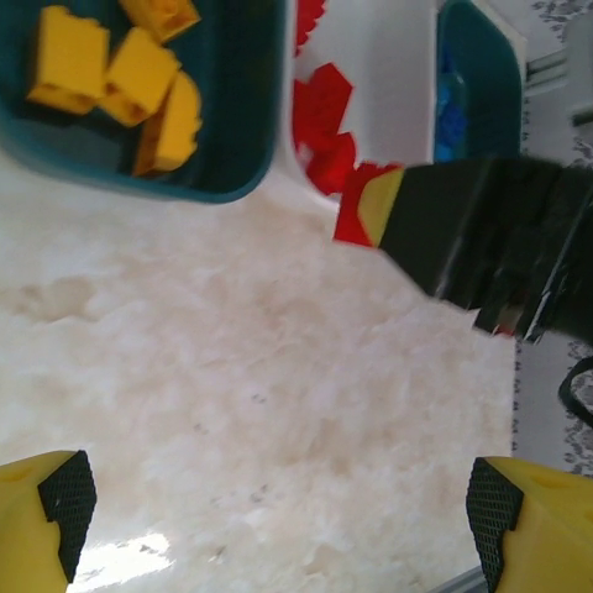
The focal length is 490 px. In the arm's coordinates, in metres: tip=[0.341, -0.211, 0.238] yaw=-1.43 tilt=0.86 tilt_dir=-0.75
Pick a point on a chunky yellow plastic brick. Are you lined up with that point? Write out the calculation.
Chunky yellow plastic brick: at (72, 46)
Going straight down, the gripper lands at: (1, 375)
Offset right in the image ≈ 0.019 m
Offset up in the image ≈ 0.173 m
Image right, in the arm's axes = (cos(yaw), sin(yaw)) = (cos(-1.43), sin(-1.43)) = (0.140, -0.990)
Image up, in the arm's axes = (-sin(yaw), cos(yaw)) = (0.990, 0.140)
Move = offset right × image right + offset up × image up = 0.019 × (0.140, -0.990) + 0.173 × (0.990, 0.140) = (0.174, 0.005) m
Target = tip + move = (0.341, -0.211) + (0.174, 0.005) = (0.515, -0.206) m
Length of the move = √(0.174² + 0.005²) = 0.174 m
Lined up (within 0.02 m)? 0.174 ≥ 0.02, so no
